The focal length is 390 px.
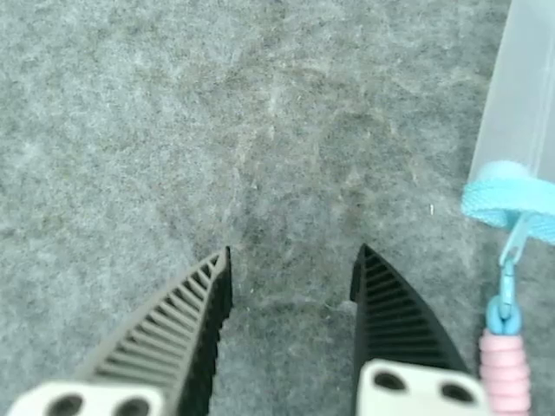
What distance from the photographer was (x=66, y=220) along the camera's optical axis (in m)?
0.147

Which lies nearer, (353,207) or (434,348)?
(434,348)

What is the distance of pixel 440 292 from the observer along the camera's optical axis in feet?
0.454

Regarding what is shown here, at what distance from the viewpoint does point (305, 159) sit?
15.0 centimetres

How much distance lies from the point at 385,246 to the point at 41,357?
12.8cm

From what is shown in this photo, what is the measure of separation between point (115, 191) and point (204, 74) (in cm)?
5.8

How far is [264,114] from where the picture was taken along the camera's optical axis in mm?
154

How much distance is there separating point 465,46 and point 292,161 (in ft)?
0.277

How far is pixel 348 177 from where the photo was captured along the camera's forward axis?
0.148 metres

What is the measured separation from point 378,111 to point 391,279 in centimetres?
7.1

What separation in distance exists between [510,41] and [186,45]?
0.131 meters

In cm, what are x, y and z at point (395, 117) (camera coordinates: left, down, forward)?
(-4.7, -3.8, 15.3)

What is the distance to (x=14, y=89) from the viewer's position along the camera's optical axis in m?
0.159

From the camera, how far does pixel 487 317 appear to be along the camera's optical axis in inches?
5.32

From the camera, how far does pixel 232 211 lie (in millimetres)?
146

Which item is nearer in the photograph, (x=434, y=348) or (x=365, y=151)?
(x=434, y=348)

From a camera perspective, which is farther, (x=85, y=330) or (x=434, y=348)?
(x=85, y=330)

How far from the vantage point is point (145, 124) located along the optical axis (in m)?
0.154

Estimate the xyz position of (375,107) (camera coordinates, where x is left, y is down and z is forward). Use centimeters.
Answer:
(-3.9, -4.2, 15.3)

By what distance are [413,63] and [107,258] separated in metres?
0.140

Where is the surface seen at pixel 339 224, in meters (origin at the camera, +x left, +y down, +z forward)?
(-0.024, 0.003, 0.144)
